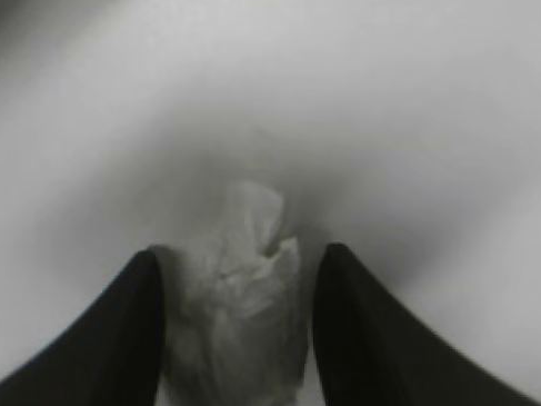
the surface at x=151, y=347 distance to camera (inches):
4.2
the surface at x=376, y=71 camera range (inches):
4.1
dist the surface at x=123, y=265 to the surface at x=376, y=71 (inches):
2.6
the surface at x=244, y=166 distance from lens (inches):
4.4
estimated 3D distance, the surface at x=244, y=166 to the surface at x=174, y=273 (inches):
1.2
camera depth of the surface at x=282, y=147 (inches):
4.3
